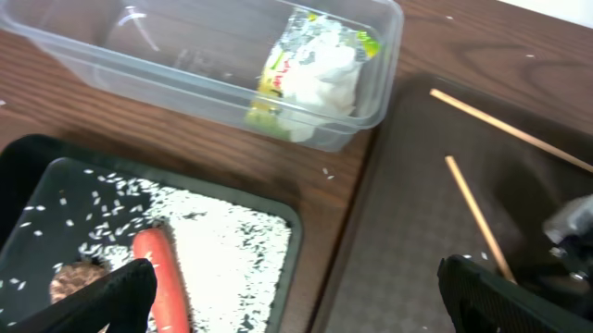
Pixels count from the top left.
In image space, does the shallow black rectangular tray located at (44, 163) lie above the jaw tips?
Yes
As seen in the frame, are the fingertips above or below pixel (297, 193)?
Below
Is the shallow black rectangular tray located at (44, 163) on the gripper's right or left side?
Left
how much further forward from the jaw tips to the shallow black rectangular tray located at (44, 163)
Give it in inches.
7.4 inches
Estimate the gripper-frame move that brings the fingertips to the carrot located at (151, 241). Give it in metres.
Left by 0.126 metres, then down by 0.099 metres, then forward by 0.132 metres
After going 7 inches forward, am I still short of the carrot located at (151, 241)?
No
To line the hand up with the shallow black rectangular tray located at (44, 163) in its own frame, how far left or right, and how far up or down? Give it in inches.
Left by 9.7 inches, then down by 2.0 inches
